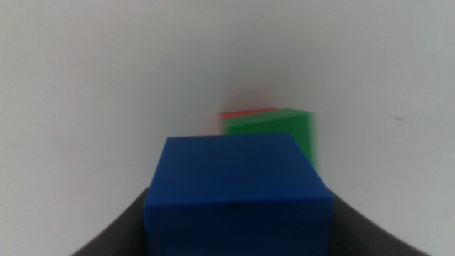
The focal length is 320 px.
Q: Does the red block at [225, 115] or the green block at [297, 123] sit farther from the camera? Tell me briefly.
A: It would be the red block.
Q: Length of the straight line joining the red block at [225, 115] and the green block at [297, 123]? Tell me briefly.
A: My estimate is 93 millimetres.
